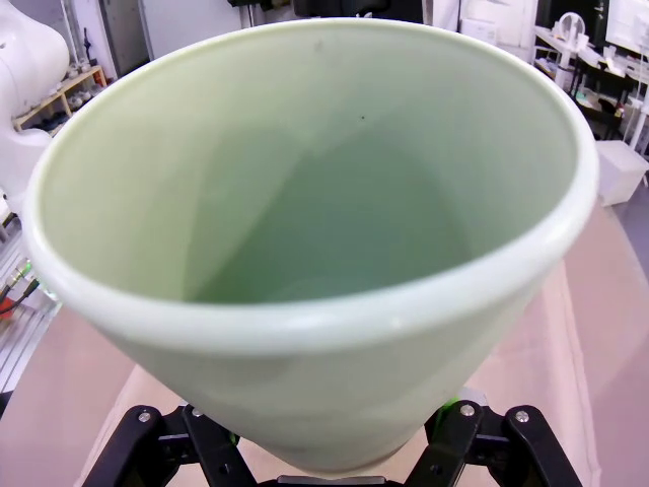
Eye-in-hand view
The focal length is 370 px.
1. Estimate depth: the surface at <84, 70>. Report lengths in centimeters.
Approximately 226.2 cm.
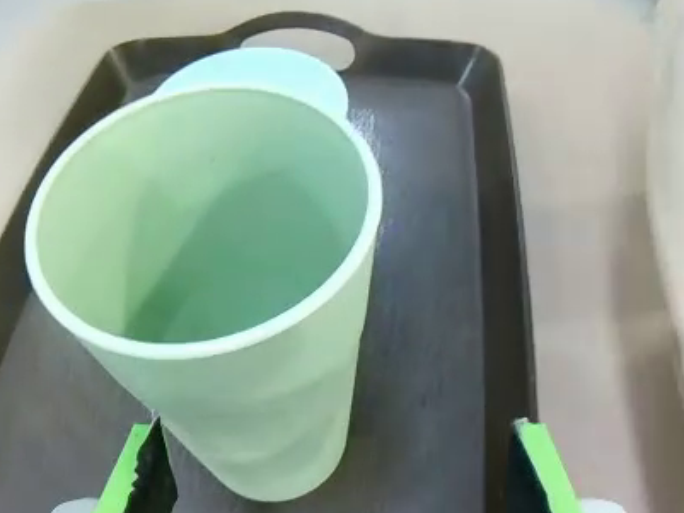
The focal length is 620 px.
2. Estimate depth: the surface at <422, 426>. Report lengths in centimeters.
Approximately 26.5 cm.
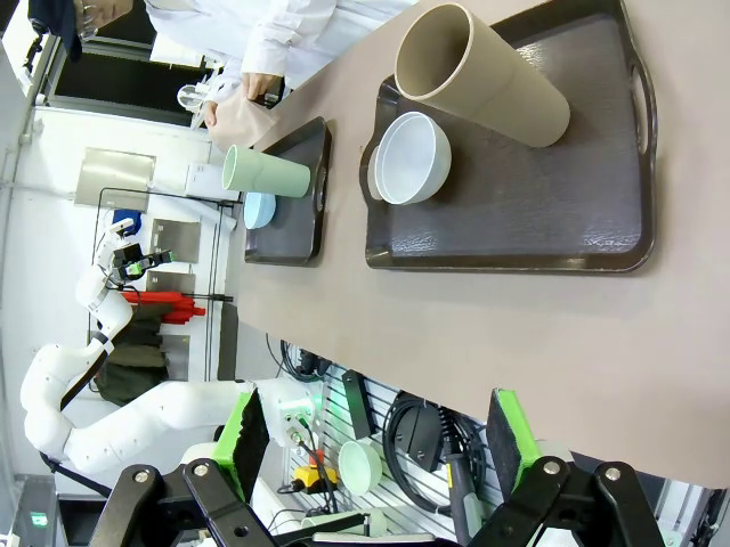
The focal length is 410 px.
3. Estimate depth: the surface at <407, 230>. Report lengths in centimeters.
Approximately 54.1 cm.
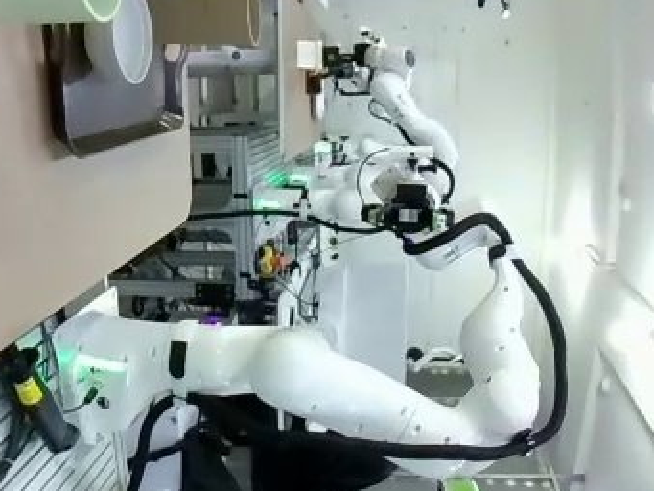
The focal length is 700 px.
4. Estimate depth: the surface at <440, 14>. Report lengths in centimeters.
Approximately 439.4 cm.
